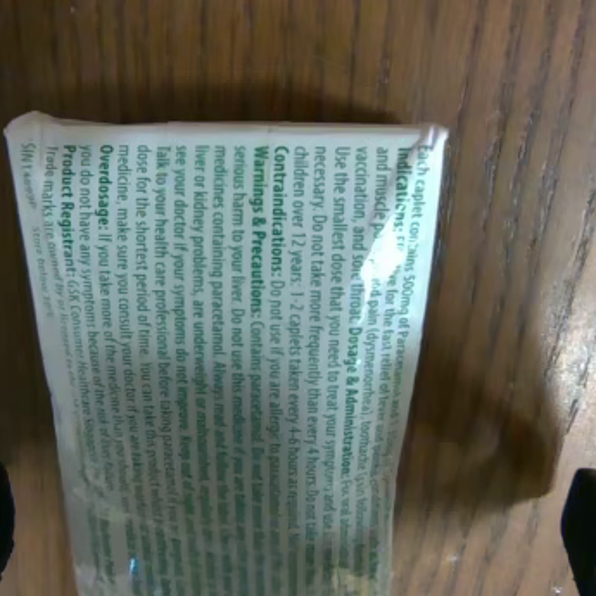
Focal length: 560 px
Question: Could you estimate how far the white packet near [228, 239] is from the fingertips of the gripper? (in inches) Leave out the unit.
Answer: 2.1

